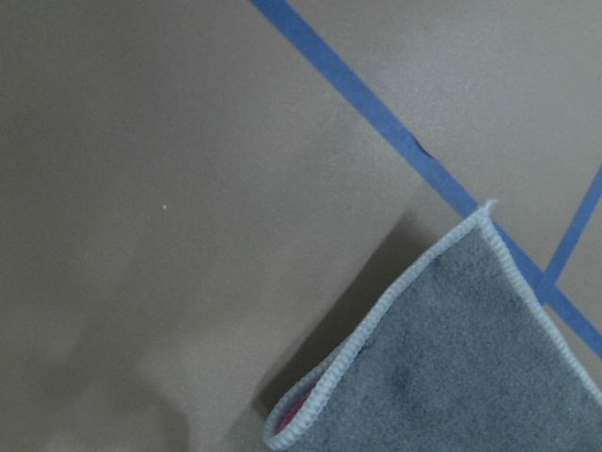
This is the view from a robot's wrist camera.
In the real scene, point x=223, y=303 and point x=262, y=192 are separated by 42 mm, point to point.
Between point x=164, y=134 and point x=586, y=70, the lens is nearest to point x=164, y=134.
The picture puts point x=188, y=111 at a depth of 146 mm.
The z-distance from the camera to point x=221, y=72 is 149 mm.
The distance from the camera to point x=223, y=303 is 154 mm.
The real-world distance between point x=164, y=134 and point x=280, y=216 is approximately 49 mm.
